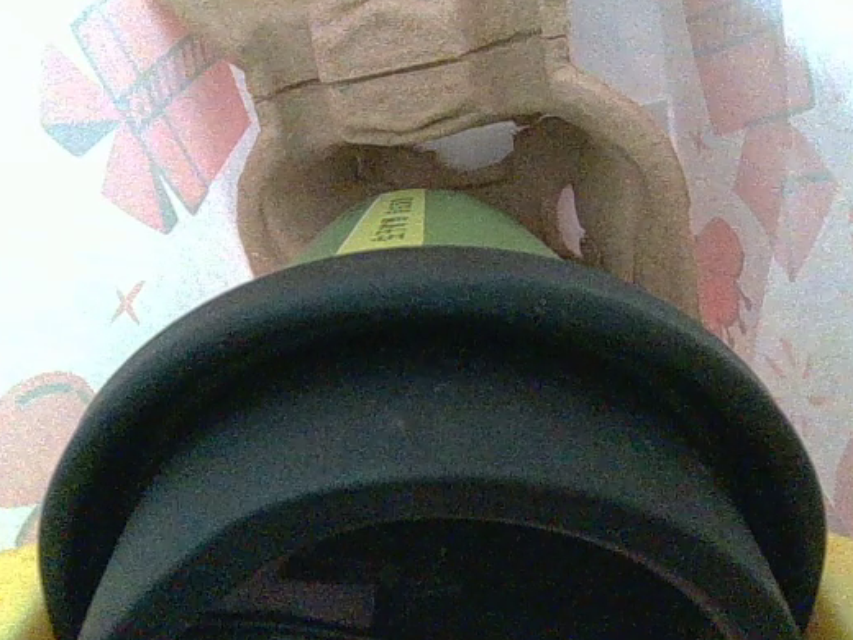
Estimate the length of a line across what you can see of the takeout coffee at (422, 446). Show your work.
True span: about 7.1 cm
Edge pixels: (69, 446), (801, 446)
Span in pixels = 801 - 69 = 732 px
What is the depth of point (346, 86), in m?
0.137
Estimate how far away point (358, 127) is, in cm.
14.1
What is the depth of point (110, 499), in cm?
6.6
